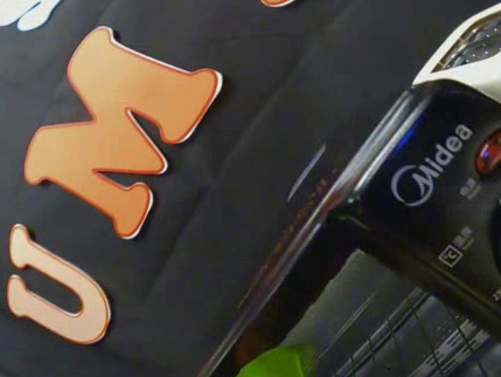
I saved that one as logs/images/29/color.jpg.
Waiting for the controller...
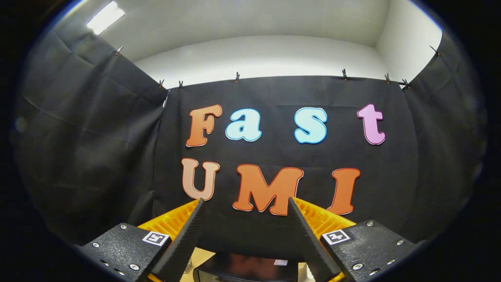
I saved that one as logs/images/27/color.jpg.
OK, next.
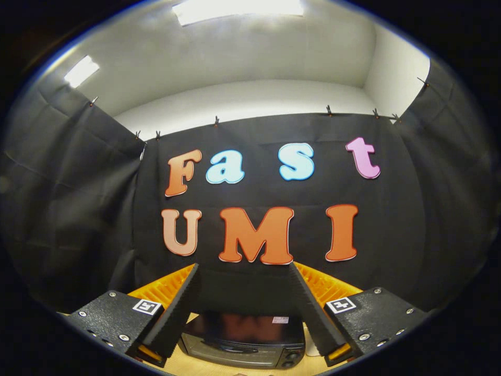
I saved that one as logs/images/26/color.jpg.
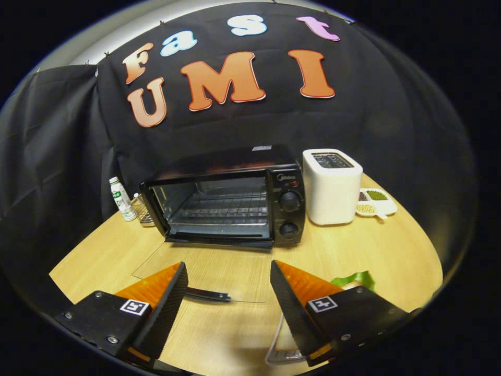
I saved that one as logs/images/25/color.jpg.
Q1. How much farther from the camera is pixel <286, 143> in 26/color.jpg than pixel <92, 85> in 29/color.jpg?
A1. 268 millimeters

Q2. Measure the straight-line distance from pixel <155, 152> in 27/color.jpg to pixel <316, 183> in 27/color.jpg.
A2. 1095 millimeters

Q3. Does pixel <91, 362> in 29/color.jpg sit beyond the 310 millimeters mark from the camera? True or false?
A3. true

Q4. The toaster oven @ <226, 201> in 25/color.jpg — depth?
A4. 493 millimeters

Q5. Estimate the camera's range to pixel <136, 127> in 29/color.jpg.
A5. 615 millimeters

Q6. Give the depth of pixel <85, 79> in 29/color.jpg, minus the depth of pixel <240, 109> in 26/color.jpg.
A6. -1218 millimeters

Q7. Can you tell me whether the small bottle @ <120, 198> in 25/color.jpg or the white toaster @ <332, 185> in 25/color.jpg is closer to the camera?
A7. the white toaster

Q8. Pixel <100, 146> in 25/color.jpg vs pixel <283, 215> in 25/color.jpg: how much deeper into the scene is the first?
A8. 433 millimeters

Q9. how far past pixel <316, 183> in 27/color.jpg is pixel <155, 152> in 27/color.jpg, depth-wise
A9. 342 millimeters

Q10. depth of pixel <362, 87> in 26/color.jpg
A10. 1813 millimeters

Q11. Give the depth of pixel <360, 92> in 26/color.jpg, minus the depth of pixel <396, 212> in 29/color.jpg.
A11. 1679 millimeters

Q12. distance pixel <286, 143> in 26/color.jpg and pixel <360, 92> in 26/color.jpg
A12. 2249 millimeters

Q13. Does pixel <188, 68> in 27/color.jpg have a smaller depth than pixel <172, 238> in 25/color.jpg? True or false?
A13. false

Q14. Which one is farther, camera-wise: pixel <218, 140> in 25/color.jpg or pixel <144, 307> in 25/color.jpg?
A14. pixel <218, 140> in 25/color.jpg

